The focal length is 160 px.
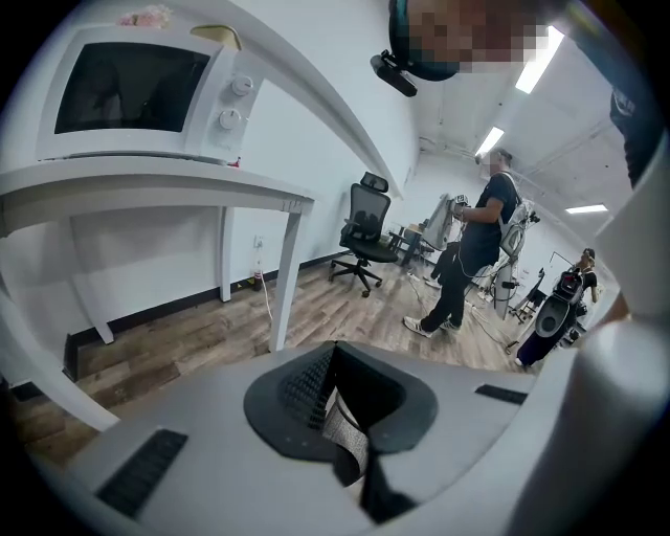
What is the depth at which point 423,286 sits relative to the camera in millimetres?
2307

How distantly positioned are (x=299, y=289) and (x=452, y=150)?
489.9cm

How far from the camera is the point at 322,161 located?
1.171 m

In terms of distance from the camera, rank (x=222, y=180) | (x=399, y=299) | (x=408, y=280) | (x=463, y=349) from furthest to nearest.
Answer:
1. (x=408, y=280)
2. (x=399, y=299)
3. (x=463, y=349)
4. (x=222, y=180)

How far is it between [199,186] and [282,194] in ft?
0.620

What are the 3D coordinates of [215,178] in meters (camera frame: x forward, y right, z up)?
(0.194, -0.182, 0.134)

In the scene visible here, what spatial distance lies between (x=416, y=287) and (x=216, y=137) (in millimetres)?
2506

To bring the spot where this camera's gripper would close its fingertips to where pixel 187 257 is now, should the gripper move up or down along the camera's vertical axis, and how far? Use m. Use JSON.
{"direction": "up", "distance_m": 0.092}

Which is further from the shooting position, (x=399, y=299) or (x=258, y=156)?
(x=399, y=299)

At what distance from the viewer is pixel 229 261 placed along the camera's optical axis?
0.813m

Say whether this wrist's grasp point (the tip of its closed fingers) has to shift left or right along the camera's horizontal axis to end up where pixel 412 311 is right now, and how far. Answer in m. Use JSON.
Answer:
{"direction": "right", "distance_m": 0.821}

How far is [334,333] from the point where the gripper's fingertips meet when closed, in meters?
0.938

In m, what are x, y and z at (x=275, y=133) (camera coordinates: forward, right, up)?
(0.728, -0.328, 0.757)

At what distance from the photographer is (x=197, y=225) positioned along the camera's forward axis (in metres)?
0.629

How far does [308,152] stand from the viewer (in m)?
0.999

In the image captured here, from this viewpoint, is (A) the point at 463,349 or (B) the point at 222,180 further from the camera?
(A) the point at 463,349

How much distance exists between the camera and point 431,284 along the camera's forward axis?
2481 mm

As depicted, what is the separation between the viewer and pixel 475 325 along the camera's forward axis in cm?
157.2

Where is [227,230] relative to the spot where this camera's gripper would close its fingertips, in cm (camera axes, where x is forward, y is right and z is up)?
(62.3, -55.9, 23.0)

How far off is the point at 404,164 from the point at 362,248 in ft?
8.946

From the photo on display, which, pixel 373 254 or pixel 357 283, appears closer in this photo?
pixel 373 254

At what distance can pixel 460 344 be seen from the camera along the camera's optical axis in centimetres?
114.7

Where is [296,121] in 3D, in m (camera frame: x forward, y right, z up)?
(0.788, -0.228, 0.907)

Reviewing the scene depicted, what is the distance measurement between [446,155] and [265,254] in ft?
17.370

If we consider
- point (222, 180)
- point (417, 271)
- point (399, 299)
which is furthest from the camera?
point (417, 271)

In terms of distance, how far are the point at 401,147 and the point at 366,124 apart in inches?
60.88

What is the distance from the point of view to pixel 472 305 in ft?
7.075
